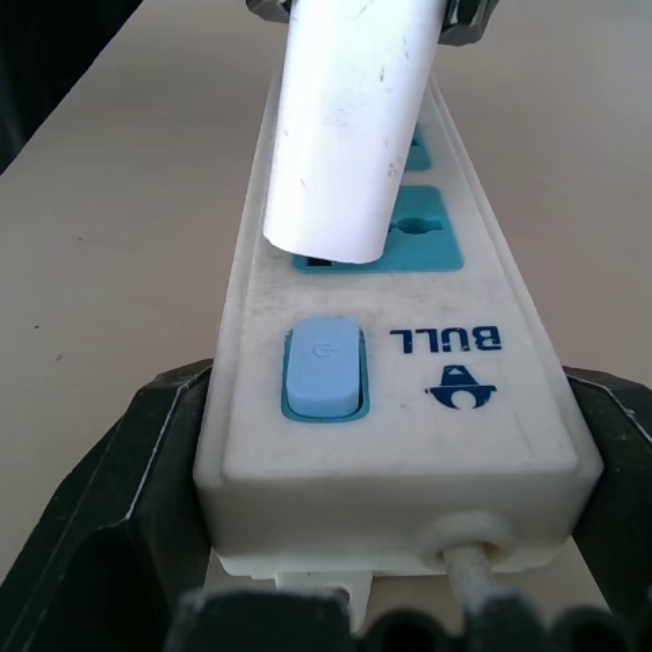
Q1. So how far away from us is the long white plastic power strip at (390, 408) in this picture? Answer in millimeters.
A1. 76 mm.

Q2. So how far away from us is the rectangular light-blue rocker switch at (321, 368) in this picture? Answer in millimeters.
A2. 77 mm.

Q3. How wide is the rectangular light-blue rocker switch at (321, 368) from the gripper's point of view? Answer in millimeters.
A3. 11 mm.

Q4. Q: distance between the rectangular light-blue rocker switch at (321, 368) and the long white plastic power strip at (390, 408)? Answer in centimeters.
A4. 1.1 cm.

